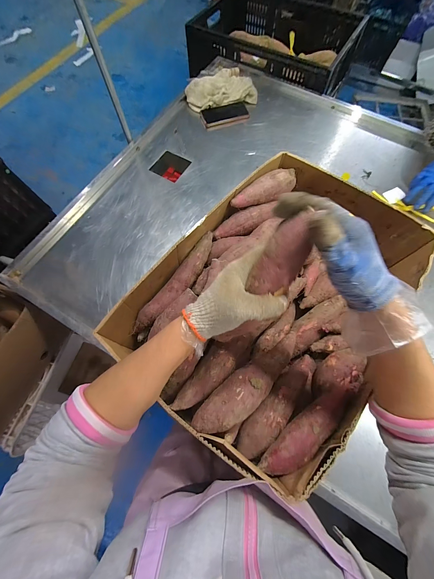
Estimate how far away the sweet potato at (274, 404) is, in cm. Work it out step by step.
Edges: (314, 361), (241, 453)
Physical span parallel to the image plane ≈ 19.6 cm
Apparent span = √((314 − 241)² + (453 − 361)²) = 117 px
Focal length ≈ 230 px
Depth = focal length × physical span / apparent span = 230 × 19.6 / 117 = 38.5 cm
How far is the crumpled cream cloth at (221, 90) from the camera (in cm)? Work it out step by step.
Edges: (184, 94), (254, 85)
Physical span parallel to the image plane ≈ 25.2 cm
Apparent span = √((254 − 184)² + (94 − 85)²) = 71 px
Depth = focal length × physical span / apparent span = 230 × 25.2 / 71 = 81.6 cm
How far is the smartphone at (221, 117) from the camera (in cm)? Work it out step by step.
Edges: (202, 120), (248, 111)
Physical span parallel to the image plane ≈ 16.4 cm
Apparent span = √((248 − 202)² + (120 − 111)²) = 47 px
Depth = focal length × physical span / apparent span = 230 × 16.4 / 47 = 80.3 cm
